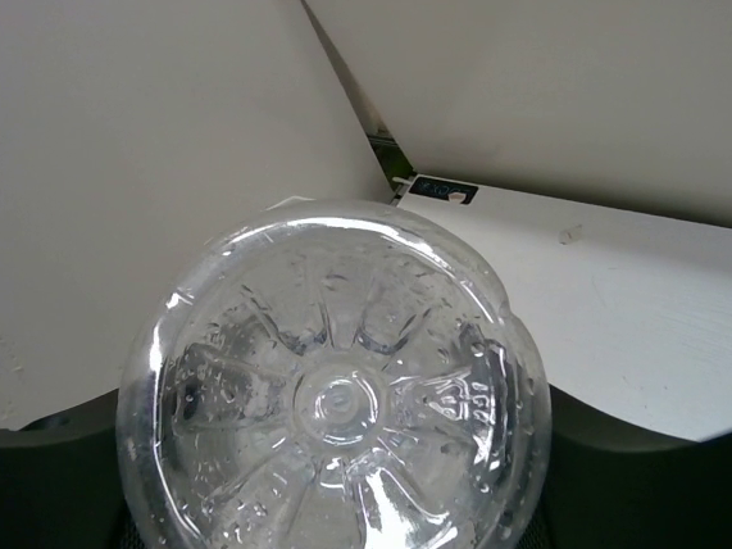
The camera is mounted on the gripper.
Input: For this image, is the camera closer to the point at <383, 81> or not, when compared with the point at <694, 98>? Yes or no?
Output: no
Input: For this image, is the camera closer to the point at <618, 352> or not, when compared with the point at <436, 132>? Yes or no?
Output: yes
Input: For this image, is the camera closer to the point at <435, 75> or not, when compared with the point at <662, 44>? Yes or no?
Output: no
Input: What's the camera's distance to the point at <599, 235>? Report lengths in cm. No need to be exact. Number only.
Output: 59
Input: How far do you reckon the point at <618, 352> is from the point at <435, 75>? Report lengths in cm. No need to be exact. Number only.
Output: 37
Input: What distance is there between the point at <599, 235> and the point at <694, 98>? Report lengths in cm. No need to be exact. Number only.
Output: 19
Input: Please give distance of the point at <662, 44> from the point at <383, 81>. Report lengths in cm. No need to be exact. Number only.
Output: 33
